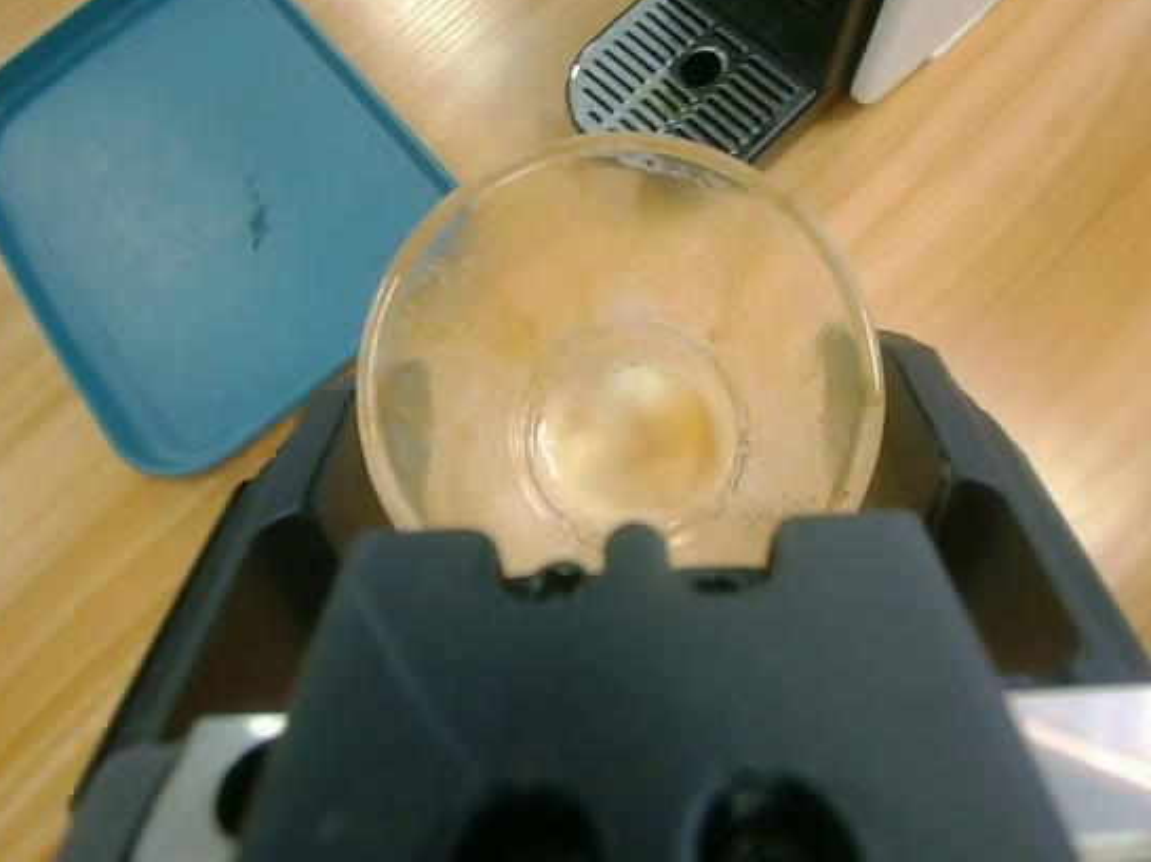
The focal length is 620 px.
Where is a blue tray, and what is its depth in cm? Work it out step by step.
Pixel: (194, 188)
Opposite edges: (37, 322), (357, 76)
Apparent size = √((357 - 37)² + (322 - 76)²) = 404 px
True size ≈ 17.1 cm
Depth = focal length · true size / apparent size = 620 · 17.1 / 404 = 26.2 cm
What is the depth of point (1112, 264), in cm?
24.6
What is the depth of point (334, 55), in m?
0.280
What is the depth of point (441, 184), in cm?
26.5
